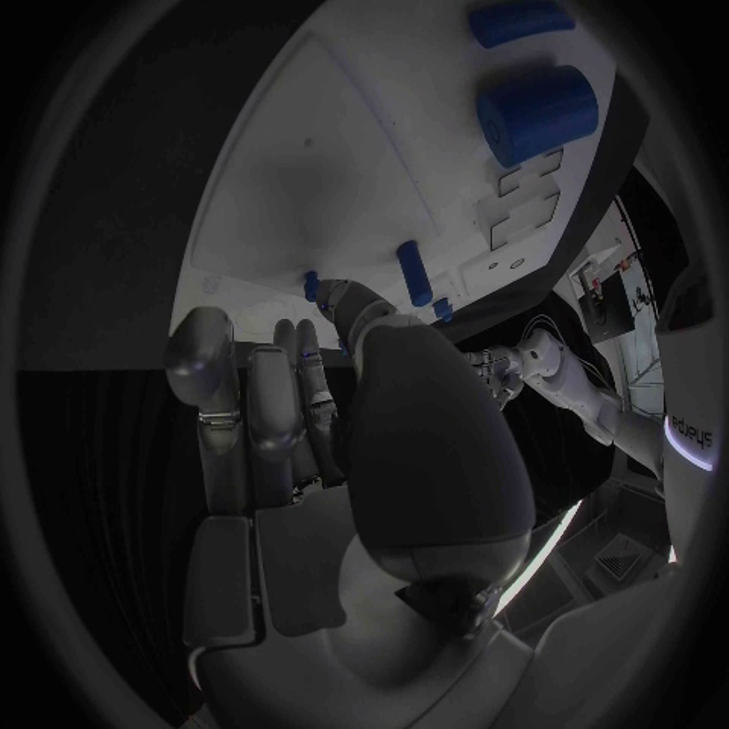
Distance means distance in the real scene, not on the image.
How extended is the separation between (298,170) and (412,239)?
9.1 cm

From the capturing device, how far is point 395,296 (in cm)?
24.0

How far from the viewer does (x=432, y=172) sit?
99mm

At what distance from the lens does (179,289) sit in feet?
0.362

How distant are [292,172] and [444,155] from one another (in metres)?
0.085

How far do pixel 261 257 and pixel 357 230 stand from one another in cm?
5.7

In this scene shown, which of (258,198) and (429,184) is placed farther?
(429,184)

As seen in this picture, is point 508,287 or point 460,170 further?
point 508,287

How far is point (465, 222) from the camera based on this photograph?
0.478 feet

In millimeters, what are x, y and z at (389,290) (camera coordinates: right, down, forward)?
(34, -65, 219)

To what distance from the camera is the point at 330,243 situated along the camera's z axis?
0.115 m

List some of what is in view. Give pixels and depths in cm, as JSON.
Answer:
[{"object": "peg", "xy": [412, 271], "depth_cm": 13.4}]

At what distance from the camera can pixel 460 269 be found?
216 mm

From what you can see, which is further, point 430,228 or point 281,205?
point 430,228

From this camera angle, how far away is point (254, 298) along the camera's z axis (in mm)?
157

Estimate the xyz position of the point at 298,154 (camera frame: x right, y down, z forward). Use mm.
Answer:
(-24, -66, 62)

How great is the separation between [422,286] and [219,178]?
126mm

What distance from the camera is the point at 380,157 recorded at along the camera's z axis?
0.243ft
